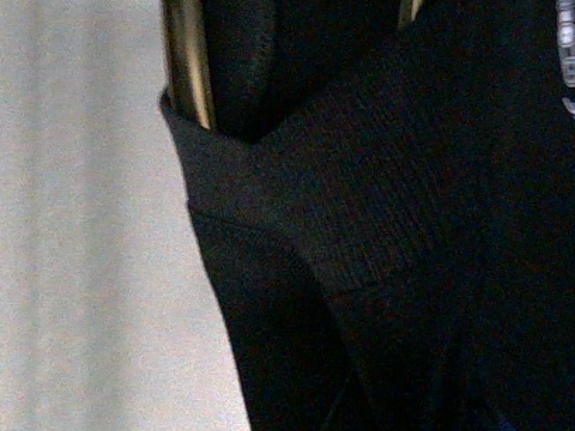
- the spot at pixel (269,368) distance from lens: 10.4 cm
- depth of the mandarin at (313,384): No mandarin in this image
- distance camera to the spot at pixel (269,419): 10.7 cm
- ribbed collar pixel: (354,211)
